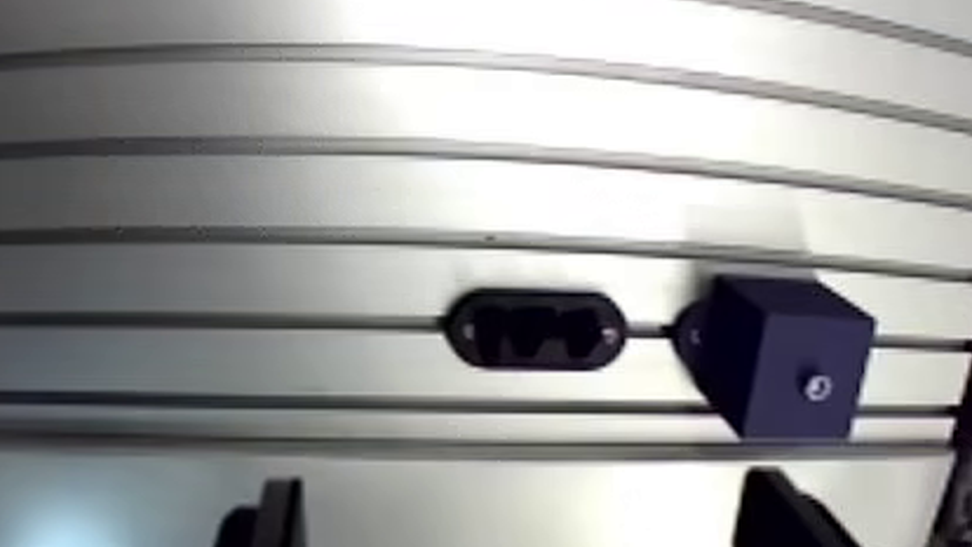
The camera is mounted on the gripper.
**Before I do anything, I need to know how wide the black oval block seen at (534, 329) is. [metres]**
I'd say 0.045 metres.

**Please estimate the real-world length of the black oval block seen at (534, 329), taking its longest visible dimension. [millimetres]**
I'd put the black oval block seen at (534, 329) at 108 millimetres.

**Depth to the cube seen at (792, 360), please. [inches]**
It's about 17.7 inches away.

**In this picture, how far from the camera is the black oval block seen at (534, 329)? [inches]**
It's 19.4 inches away.

